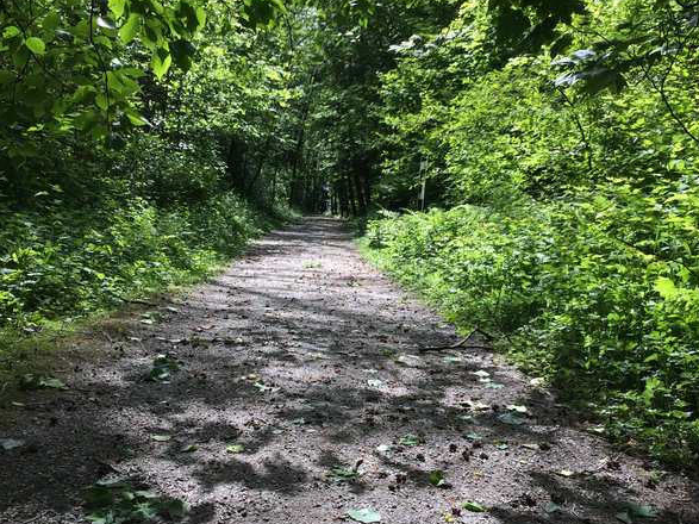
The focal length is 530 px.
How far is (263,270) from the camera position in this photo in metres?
12.3

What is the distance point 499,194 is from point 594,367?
6.09 metres

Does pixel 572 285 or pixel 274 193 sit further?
pixel 274 193

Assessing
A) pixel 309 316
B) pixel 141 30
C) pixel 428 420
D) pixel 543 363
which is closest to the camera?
pixel 141 30

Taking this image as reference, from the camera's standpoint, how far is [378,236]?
17093 millimetres

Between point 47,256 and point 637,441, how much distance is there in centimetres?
612

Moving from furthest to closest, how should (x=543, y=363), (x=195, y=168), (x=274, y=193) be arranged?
(x=274, y=193)
(x=195, y=168)
(x=543, y=363)

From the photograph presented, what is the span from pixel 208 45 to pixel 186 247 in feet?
16.1

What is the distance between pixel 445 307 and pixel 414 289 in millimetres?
1881

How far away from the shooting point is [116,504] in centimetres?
279

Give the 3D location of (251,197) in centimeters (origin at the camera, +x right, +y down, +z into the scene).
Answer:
(-554, -366, 3010)

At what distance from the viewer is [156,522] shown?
2.67 meters

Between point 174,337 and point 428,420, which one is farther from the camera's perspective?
point 174,337

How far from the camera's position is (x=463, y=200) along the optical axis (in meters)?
13.5

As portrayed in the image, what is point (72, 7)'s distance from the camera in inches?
103

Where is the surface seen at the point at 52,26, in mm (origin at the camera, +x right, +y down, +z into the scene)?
(-1290, -1022, 2310)

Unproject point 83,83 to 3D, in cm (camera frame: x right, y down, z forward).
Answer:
(-116, -78, 233)

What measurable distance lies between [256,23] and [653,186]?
6.02 metres

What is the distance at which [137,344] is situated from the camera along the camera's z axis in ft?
18.4

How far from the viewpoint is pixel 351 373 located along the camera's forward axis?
526 centimetres

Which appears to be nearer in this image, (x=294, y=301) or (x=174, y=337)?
(x=174, y=337)

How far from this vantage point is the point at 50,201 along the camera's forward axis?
8146mm

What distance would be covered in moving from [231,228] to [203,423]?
45.2ft
